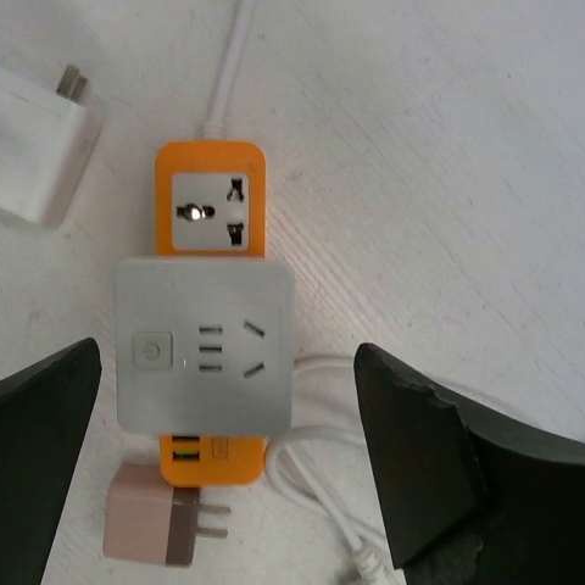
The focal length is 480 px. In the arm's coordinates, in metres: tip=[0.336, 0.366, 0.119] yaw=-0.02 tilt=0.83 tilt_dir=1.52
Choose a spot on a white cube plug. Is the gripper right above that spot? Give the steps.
White cube plug: pixel (204, 344)
Where the gripper would land: (226, 349)
Error right in the image ≈ -0.008 m
Error up in the image ≈ 0.002 m
Image right, in the arm's axes = (cos(yaw), sin(yaw)) = (cos(-0.02), sin(-0.02)) = (1.000, -0.020)
Image up, in the arm's axes = (-sin(yaw), cos(yaw)) = (0.020, 1.000)
Move = error right · image right + error up · image up = -0.008 · (1.000, -0.020) + 0.002 · (0.020, 1.000) = (-0.008, 0.002) m
Goal = tip + move = (0.336, 0.366) + (-0.008, 0.002) = (0.328, 0.368) m
Distance to move = √((-0.008)² + 0.002²) = 0.008 m
Lined up (within 0.02 m)? 0.008 < 0.02, so yes
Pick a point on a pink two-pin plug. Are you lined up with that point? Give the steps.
Pink two-pin plug: pixel (149, 527)
Where the gripper would land: (226, 349)
Error right in the image ≈ -0.038 m
Error up in the image ≈ -0.099 m
Image right, in the arm's axes = (cos(yaw), sin(yaw)) = (cos(-0.02), sin(-0.02)) = (1.000, -0.020)
Image up, in the arm's axes = (-sin(yaw), cos(yaw)) = (0.020, 1.000)
Move = error right · image right + error up · image up = -0.038 · (1.000, -0.020) + (-0.099) · (0.020, 1.000) = (-0.040, -0.098) m
Goal = tip + move = (0.336, 0.366) + (-0.040, -0.098) = (0.296, 0.268) m
Distance to move = √((-0.040)² + (-0.098)²) = 0.106 m
Lined up (within 0.02 m)? 0.106 ≥ 0.02, so no
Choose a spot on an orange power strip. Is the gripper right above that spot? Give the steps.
Orange power strip: pixel (210, 207)
Where the gripper would land: (226, 349)
Error right in the image ≈ -0.008 m
Error up in the image ≈ 0.053 m
Image right, in the arm's axes = (cos(yaw), sin(yaw)) = (cos(-0.02), sin(-0.02)) = (1.000, -0.020)
Image up, in the arm's axes = (-sin(yaw), cos(yaw)) = (0.020, 1.000)
Move = error right · image right + error up · image up = -0.008 · (1.000, -0.020) + 0.053 · (0.020, 1.000) = (-0.007, 0.053) m
Goal = tip + move = (0.336, 0.366) + (-0.007, 0.053) = (0.329, 0.419) m
Distance to move = √((-0.007)² + 0.053²) = 0.053 m
Lined up (within 0.02 m)? 0.053 ≥ 0.02, so no
